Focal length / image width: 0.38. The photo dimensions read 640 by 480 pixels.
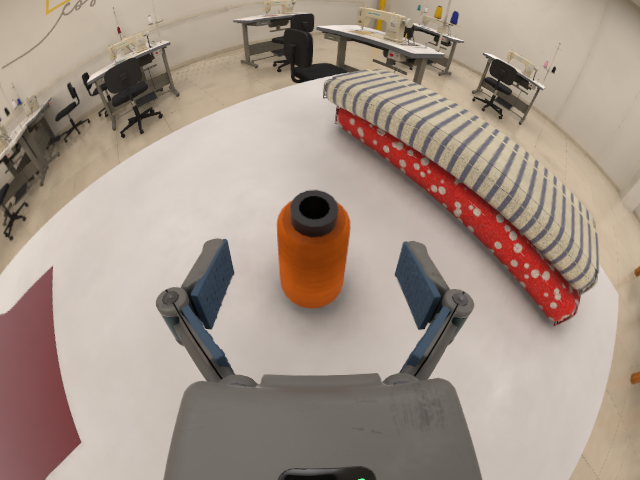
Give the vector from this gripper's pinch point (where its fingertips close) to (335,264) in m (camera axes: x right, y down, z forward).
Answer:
(0.014, 0.008, 0.040)

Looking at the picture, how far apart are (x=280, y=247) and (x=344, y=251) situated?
0.151ft

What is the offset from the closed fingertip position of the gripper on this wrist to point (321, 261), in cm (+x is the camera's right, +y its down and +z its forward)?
(0.3, 0.5, 2.7)

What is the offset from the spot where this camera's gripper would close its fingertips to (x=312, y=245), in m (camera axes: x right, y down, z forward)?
(-0.002, -0.006, 0.017)

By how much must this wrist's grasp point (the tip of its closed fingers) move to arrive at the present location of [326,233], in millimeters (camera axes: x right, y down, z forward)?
(7, -14, 21)

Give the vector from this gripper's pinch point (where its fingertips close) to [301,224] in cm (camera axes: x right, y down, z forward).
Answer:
(-0.9, -1.9, 1.2)

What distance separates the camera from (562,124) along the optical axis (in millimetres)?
2911

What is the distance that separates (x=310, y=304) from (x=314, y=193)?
11.1cm

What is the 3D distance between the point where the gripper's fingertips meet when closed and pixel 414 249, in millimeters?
54

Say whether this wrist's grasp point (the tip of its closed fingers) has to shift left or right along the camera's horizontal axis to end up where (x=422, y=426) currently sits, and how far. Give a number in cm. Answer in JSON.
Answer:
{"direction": "right", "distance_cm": 2.5}

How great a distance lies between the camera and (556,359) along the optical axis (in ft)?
0.652

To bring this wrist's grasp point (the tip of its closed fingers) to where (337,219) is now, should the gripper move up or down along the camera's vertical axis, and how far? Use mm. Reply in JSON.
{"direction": "up", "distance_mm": 23}

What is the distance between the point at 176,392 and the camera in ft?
0.603

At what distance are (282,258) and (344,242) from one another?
5.0 cm

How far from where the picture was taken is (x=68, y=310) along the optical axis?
0.677 feet

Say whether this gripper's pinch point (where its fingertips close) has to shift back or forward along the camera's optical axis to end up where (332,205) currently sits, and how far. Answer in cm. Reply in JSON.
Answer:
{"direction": "forward", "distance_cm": 2.0}

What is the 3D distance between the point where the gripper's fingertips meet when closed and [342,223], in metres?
0.038

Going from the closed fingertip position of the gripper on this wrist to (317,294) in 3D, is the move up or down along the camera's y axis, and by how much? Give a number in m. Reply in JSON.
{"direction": "down", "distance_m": 0.037}

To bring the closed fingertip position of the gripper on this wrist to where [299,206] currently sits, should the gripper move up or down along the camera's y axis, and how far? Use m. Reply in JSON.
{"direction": "up", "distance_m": 0.032}

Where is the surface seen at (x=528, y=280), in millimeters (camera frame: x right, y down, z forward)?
(277, 54, 238)
